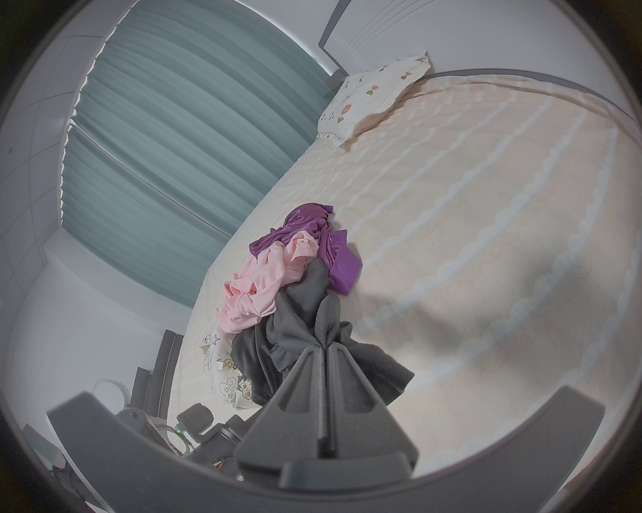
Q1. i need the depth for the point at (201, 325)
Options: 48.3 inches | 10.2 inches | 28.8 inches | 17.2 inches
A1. 28.8 inches

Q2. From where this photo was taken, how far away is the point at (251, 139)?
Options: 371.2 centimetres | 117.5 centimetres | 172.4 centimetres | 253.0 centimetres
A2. 117.5 centimetres

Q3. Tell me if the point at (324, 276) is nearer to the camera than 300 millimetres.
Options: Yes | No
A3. Yes

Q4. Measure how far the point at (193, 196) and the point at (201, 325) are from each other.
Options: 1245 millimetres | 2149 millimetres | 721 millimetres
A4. 1245 millimetres

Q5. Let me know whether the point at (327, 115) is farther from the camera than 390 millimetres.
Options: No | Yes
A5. Yes

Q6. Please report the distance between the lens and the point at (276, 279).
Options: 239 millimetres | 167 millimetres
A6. 239 millimetres

